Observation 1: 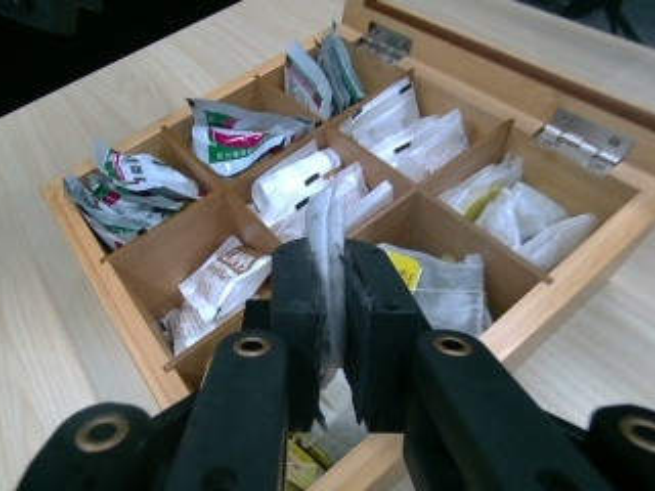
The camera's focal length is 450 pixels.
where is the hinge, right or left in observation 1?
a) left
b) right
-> b
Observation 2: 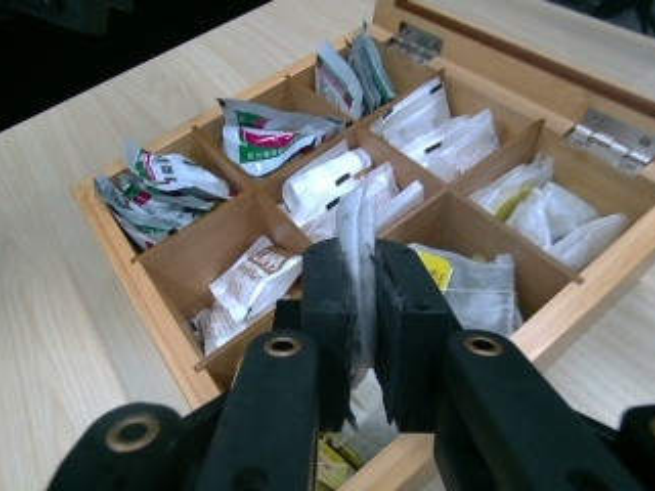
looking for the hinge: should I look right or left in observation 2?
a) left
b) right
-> b
